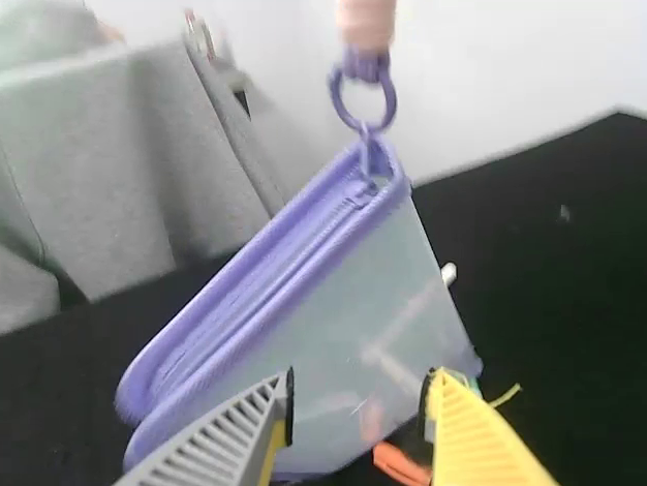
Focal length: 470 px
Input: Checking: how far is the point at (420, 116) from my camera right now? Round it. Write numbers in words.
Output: One hundred forty-six centimetres
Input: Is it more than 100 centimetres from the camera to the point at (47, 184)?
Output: Nope
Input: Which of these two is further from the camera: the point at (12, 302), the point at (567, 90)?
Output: The point at (567, 90)
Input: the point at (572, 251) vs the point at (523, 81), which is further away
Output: The point at (523, 81)
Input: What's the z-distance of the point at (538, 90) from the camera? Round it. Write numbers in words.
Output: Ninety-eight centimetres
